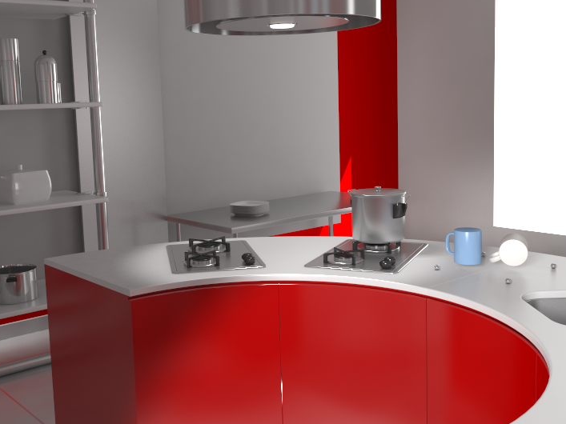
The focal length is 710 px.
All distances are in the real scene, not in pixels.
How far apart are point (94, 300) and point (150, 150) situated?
239 cm

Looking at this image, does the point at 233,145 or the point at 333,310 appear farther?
the point at 233,145

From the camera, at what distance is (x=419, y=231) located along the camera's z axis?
6643 millimetres

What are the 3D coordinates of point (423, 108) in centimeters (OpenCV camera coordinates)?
(126, -93, 642)

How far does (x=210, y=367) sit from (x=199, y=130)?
2.84 meters

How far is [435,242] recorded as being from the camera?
102 inches

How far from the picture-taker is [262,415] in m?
2.25

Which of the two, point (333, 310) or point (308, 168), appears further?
point (308, 168)

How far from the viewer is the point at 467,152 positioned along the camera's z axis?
6.14 m

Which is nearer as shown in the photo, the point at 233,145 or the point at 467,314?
the point at 467,314

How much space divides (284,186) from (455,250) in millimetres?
3265

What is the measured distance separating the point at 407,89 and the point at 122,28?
310cm

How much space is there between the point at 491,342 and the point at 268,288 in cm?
68

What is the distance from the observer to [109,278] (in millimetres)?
2176

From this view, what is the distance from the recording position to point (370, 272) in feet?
7.12

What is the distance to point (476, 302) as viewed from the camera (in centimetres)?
184

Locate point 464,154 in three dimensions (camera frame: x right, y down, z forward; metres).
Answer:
(1.56, -0.50, 6.17)

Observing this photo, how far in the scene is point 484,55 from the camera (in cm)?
590

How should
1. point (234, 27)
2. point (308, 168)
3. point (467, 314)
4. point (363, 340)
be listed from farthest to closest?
point (308, 168), point (234, 27), point (363, 340), point (467, 314)

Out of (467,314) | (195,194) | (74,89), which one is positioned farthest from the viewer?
(195,194)

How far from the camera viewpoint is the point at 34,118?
403 cm

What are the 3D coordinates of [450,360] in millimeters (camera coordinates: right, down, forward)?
(447, 397, 1945)

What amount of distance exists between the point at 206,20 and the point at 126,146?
2383 millimetres
